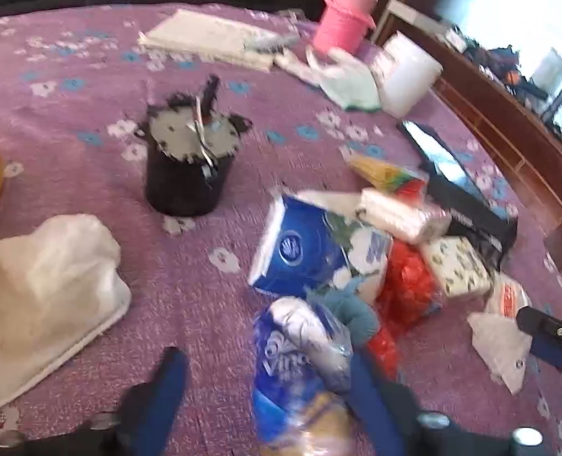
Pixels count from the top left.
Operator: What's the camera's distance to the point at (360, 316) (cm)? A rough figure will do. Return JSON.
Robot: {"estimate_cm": 16}
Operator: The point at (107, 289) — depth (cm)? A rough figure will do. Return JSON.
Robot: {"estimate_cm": 15}
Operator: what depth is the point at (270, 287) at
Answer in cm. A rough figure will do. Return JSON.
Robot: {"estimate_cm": 18}
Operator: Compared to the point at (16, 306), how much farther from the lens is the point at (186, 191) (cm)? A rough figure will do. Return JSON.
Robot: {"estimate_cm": 7}
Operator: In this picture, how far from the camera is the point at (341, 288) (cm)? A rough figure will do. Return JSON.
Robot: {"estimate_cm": 18}
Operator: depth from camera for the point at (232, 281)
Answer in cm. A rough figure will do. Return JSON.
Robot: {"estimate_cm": 20}
